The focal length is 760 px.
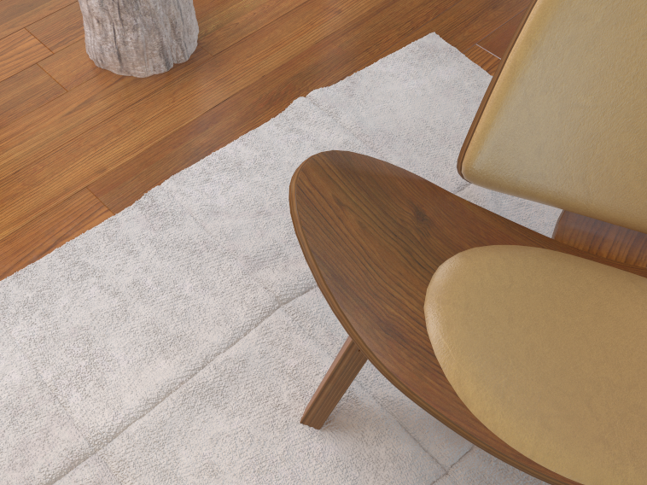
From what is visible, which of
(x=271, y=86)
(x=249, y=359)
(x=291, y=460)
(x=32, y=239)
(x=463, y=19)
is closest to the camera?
(x=291, y=460)

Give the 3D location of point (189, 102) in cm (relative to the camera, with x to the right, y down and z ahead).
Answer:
(-33, -34, 184)

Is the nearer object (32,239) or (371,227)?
(371,227)

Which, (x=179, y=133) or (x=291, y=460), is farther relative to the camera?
(x=179, y=133)

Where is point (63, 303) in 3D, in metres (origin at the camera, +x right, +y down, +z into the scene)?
(-0.52, 0.12, 1.49)

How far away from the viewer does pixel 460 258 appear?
3.85 ft

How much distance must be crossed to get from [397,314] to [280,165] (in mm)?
771

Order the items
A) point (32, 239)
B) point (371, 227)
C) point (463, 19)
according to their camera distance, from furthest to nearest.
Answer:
point (463, 19), point (32, 239), point (371, 227)

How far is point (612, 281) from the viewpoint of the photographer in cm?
125

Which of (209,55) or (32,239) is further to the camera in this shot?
(209,55)

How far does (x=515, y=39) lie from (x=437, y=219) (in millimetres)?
304

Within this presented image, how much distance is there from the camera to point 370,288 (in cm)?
102

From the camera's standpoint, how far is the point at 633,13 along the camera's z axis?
3.84ft

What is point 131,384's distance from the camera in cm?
139

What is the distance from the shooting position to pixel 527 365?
1062 mm

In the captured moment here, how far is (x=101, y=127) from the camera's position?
1779mm

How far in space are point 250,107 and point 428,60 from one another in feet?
1.59

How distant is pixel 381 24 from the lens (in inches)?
80.7

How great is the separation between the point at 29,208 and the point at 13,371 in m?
0.40

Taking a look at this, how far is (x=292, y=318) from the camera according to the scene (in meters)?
1.48

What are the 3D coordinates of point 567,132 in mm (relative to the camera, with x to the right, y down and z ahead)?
(393, -177, 1246)

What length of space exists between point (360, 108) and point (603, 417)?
1033mm

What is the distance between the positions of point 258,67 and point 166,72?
232 millimetres
